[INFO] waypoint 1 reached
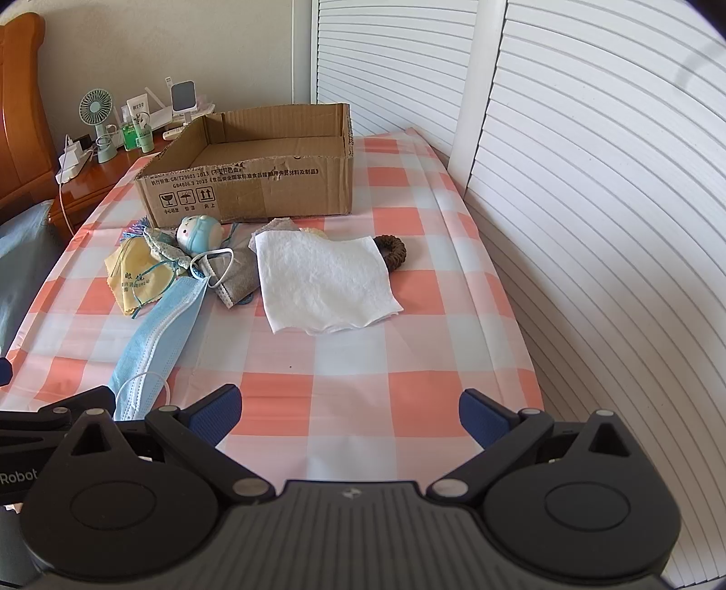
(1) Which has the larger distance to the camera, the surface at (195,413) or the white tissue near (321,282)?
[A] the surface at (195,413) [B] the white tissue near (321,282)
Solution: [B]
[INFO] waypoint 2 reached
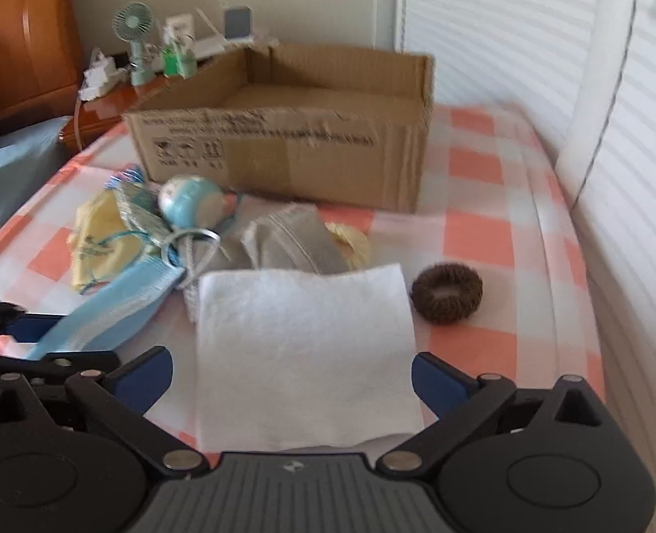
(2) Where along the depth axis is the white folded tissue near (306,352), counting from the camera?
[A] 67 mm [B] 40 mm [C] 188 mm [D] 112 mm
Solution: [C]
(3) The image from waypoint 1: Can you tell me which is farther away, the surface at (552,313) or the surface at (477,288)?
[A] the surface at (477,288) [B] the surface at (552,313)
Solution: [B]
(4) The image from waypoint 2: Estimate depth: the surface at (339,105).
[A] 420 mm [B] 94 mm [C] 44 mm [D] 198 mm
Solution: [A]
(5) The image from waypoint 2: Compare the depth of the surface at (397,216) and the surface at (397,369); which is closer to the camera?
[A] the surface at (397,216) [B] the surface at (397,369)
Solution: [B]
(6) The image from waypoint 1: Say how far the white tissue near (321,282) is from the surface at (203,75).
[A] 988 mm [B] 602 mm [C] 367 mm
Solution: [A]
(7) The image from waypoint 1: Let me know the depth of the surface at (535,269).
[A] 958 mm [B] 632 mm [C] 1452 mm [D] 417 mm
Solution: [D]
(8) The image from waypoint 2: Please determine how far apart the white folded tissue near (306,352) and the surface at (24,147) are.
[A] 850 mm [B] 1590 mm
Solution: [A]
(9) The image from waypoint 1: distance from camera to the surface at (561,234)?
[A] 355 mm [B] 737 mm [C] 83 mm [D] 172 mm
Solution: [A]
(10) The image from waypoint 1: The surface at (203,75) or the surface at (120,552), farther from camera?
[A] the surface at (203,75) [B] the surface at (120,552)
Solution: [A]
